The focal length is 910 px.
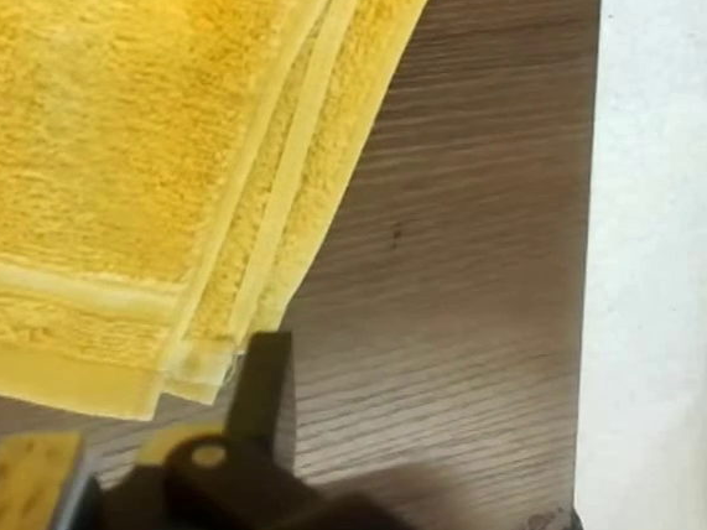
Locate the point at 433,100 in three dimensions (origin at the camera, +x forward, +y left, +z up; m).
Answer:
(0.266, -0.024, 0.048)

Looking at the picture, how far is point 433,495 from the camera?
0.332m

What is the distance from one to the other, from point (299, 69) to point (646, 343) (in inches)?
47.81

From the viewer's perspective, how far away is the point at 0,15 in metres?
0.210

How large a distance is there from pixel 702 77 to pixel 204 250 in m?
1.087

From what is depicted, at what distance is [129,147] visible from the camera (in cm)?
23.0

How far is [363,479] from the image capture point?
0.318m

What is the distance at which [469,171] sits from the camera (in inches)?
11.01

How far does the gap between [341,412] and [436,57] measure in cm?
12.1

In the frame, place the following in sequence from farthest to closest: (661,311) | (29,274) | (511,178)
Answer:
1. (661,311)
2. (511,178)
3. (29,274)

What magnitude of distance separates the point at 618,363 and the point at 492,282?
1116 mm

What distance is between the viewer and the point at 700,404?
1435mm

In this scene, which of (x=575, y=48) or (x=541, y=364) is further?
(x=541, y=364)

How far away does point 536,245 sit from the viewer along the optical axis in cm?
29.9

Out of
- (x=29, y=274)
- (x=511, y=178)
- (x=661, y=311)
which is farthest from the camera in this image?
(x=661, y=311)

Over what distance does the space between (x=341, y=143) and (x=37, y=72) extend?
78 mm

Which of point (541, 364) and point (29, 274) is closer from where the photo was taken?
point (29, 274)

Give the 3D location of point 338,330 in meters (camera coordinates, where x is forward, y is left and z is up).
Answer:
(0.290, 0.005, -0.021)

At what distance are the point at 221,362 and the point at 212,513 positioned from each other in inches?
6.49

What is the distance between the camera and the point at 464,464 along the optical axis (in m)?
0.330

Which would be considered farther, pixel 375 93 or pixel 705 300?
pixel 705 300

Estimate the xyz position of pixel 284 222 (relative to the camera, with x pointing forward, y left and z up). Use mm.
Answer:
(256, 19, 12)

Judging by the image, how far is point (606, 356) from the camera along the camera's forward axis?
1339 mm
